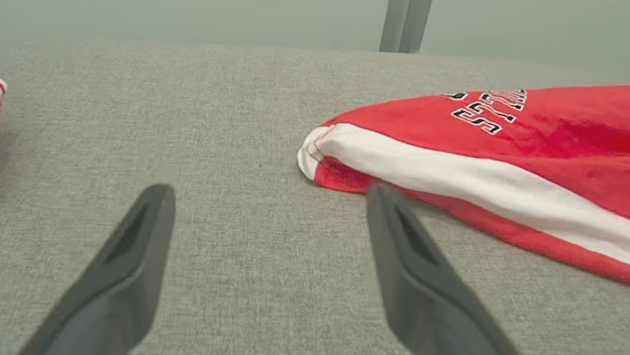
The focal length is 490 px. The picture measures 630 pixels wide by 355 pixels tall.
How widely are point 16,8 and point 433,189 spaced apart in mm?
712

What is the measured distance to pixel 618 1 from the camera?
30.48 inches

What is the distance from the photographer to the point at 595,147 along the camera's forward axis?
0.28 meters

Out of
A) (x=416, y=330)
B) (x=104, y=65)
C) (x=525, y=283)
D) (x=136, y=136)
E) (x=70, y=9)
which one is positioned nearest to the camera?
(x=416, y=330)

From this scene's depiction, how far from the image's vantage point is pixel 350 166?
10.41 inches

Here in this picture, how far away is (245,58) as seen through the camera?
1.363ft

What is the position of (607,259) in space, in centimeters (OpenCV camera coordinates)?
(13.7, 3.8, 24.2)

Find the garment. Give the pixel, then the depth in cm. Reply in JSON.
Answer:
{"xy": [611, 171], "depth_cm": 26.0}

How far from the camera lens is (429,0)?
0.75 m

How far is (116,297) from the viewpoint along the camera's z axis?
73 millimetres

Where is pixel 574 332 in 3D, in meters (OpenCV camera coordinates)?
(0.109, 0.065, 0.215)

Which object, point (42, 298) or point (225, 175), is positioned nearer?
point (42, 298)

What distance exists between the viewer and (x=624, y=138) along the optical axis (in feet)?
0.92

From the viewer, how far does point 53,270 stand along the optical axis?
0.20 m

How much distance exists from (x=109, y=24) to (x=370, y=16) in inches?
15.75

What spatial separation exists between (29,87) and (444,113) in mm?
286

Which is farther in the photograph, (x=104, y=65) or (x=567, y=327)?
(x=104, y=65)

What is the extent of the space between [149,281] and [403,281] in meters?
0.04
